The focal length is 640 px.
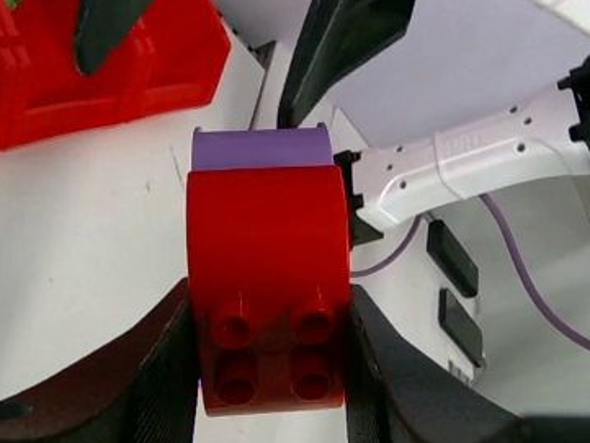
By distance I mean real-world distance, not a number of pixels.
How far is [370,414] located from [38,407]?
4.8 centimetres

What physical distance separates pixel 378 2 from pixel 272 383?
0.423ft

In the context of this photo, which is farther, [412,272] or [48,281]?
[412,272]

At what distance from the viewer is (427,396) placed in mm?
85

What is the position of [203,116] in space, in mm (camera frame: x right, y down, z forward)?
(-96, -109, 670)

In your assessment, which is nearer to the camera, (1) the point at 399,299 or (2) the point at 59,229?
(2) the point at 59,229

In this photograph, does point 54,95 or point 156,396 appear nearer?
point 156,396

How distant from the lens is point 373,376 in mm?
94

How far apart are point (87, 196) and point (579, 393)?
5.239 feet

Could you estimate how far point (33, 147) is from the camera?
1.594 feet

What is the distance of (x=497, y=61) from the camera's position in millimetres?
807

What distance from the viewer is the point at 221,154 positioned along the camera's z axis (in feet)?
0.47

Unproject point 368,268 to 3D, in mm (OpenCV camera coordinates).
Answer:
(99, 64, 862)

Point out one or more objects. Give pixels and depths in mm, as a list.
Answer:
- red-and-purple bricks (270, 278): 127 mm

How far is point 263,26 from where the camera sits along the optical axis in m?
0.80

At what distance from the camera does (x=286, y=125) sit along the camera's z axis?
0.597 feet

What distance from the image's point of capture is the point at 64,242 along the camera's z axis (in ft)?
1.59

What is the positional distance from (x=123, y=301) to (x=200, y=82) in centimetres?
22.3
